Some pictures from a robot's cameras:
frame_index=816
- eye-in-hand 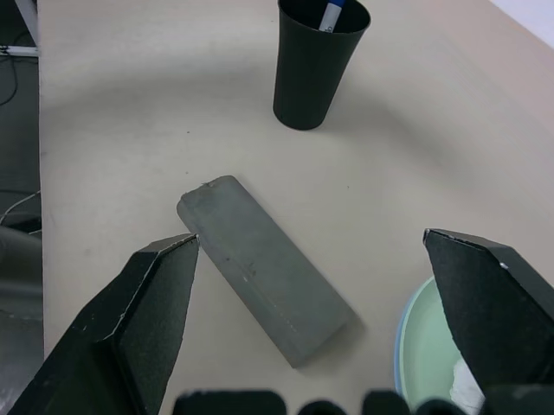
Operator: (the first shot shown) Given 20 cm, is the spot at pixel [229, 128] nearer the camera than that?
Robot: no
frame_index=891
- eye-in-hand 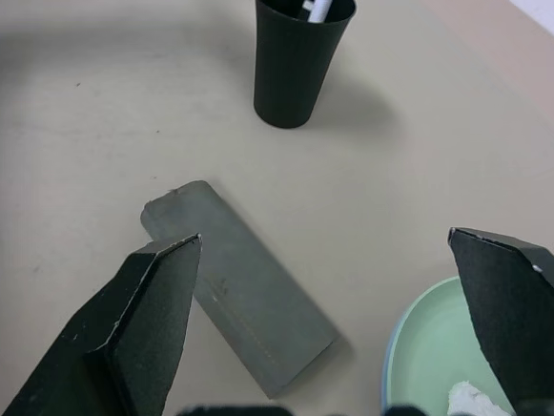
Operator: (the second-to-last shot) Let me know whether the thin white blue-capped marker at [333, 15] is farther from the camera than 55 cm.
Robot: no
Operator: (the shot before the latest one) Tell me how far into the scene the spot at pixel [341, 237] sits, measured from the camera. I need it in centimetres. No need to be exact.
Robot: The range from the camera to the spot at pixel [341, 237] is 30 cm.
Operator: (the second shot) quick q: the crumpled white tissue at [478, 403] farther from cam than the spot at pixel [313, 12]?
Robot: no
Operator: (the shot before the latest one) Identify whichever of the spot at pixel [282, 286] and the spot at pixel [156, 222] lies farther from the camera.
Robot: Out of the spot at pixel [282, 286] and the spot at pixel [156, 222], the one further from the camera is the spot at pixel [156, 222].
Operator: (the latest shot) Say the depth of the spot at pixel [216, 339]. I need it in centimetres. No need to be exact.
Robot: From the lens, the spot at pixel [216, 339] is about 25 cm away.
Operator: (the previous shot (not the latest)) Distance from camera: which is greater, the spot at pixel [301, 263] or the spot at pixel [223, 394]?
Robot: Of the spot at pixel [301, 263] and the spot at pixel [223, 394], the one sitting further away is the spot at pixel [301, 263].
